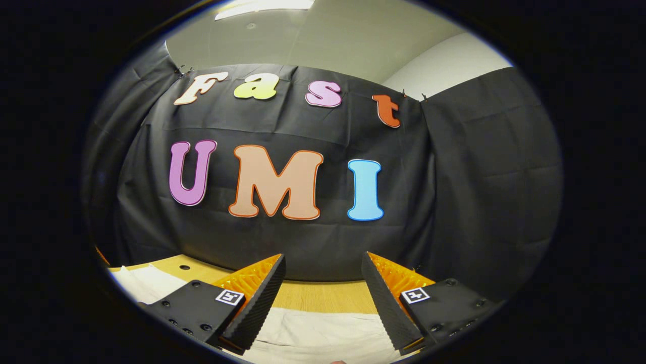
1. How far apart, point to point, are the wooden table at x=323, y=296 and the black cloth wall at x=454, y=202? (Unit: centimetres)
Approximately 80.1 centimetres
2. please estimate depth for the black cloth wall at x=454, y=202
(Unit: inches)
Approximately 25.5 inches
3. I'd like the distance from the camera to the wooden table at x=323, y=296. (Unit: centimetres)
Approximately 46.6 centimetres
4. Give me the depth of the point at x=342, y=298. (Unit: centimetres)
Approximately 45.2 centimetres
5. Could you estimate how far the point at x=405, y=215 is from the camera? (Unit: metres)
Approximately 0.683 metres
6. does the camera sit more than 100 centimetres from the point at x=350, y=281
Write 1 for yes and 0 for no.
0
